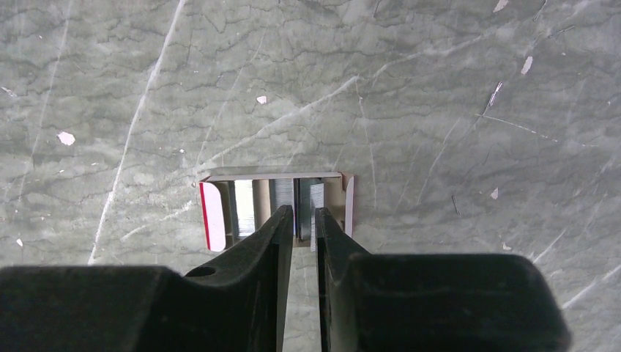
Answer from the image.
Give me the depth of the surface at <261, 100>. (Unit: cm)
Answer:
Approximately 15.3 cm.
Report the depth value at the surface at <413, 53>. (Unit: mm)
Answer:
Around 149 mm.
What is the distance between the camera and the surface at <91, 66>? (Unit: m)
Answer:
0.144 m, roughly.
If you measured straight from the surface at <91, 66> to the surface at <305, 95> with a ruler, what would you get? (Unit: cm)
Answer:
9.9 cm or so.
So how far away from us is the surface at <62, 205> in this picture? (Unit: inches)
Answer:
The depth is 6.5 in.
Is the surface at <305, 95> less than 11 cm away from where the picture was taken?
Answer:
no
